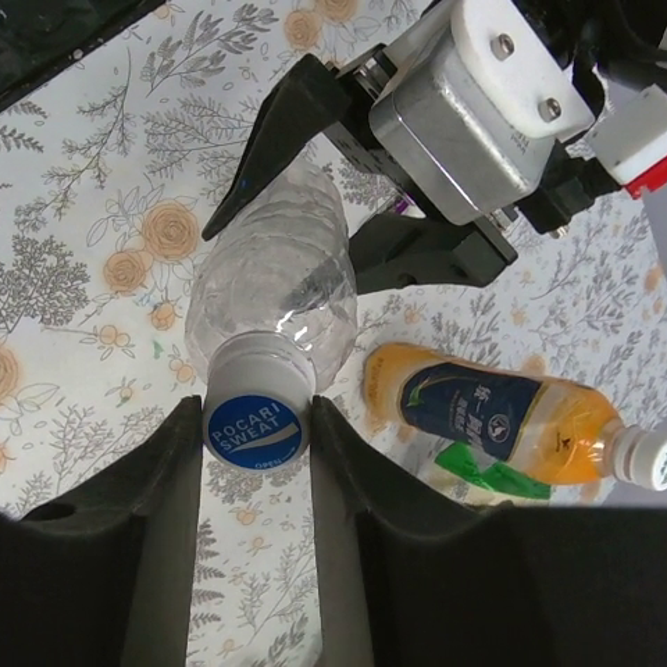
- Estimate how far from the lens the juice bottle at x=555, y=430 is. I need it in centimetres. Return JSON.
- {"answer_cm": 30.9}
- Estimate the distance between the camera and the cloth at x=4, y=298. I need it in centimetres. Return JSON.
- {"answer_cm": 32.6}
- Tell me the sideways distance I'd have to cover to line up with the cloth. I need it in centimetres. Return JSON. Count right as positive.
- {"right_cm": -15.4}
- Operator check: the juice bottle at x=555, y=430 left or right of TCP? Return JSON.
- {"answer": "right"}
